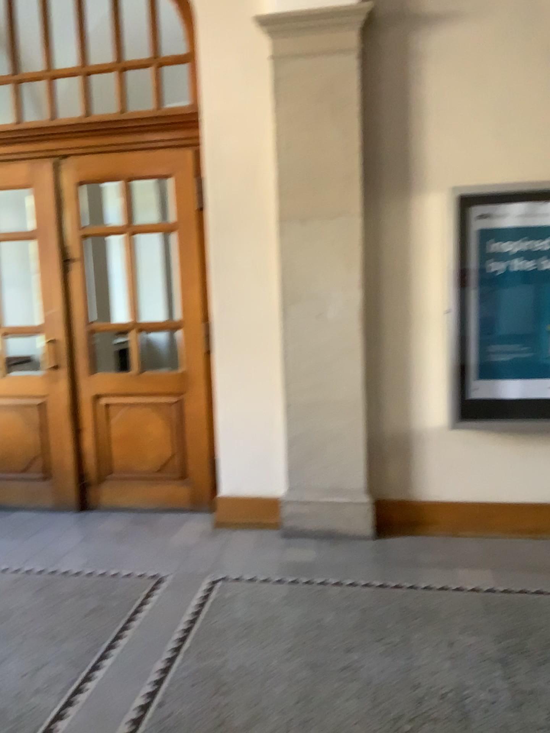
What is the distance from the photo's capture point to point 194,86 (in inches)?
165

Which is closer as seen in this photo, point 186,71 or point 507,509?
point 507,509

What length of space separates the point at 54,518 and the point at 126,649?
6.52 ft

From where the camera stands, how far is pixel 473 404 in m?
3.87

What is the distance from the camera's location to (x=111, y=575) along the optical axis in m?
3.59

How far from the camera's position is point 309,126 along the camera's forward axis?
381 centimetres

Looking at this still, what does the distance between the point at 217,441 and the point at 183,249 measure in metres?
1.38

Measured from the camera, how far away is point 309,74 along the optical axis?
376 cm

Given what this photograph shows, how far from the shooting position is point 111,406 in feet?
15.1

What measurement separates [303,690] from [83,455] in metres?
2.74

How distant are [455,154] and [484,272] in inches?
29.5

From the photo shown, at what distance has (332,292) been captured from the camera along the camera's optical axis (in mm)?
3920

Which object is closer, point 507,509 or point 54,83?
point 507,509

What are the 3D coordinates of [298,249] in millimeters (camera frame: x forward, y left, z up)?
(3885, -153, 693)

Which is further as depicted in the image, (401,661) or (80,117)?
(80,117)

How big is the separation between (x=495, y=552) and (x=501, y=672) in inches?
49.2

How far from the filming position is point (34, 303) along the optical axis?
459 cm

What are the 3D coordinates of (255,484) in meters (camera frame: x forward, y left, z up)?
(4.22, 0.13, -0.86)

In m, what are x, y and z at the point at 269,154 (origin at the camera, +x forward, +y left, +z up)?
(3.86, 0.03, 1.28)

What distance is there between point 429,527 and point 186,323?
2.18 meters

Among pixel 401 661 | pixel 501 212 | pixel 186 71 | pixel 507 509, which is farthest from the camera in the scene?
pixel 186 71

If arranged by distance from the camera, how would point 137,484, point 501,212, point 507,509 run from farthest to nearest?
1. point 137,484
2. point 507,509
3. point 501,212

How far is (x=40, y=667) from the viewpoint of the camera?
272 cm
